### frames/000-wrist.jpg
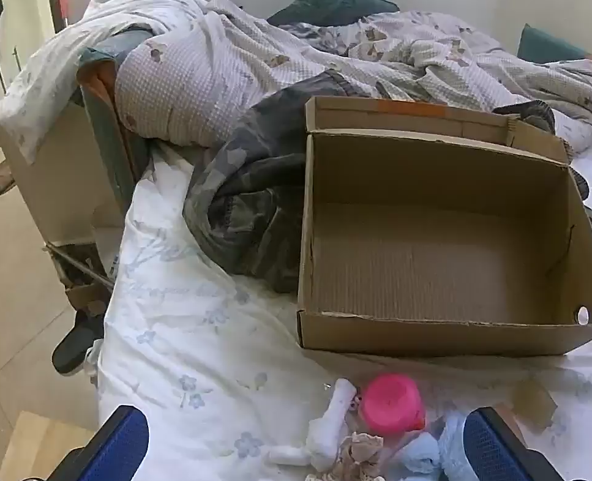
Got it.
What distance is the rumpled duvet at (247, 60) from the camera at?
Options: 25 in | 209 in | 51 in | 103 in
25 in
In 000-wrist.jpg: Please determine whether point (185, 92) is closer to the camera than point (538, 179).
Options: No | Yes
No
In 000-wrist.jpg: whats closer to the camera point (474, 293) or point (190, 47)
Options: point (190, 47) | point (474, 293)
point (474, 293)
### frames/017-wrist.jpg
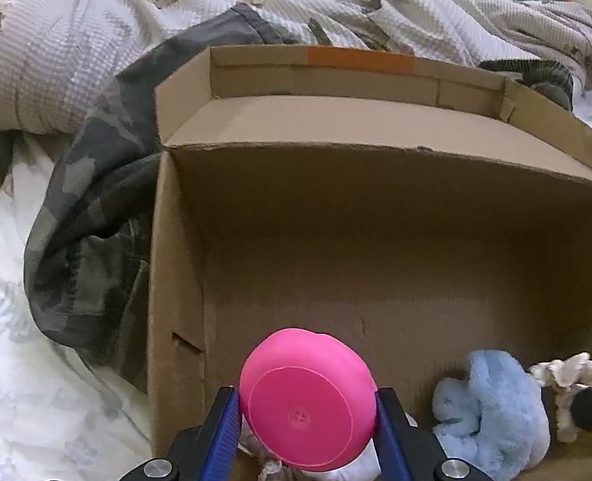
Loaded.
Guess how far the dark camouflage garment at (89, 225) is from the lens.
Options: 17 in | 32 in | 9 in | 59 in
9 in
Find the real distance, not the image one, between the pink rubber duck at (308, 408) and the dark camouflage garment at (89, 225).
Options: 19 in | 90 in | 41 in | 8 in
8 in
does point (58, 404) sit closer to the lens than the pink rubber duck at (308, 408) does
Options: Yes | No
No
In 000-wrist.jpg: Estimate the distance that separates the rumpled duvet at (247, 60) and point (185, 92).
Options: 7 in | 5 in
7 in
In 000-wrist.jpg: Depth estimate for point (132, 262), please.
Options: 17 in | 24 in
17 in
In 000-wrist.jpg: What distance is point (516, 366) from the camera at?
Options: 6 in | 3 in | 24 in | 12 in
12 in
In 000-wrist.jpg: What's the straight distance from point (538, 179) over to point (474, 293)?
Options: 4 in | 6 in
6 in
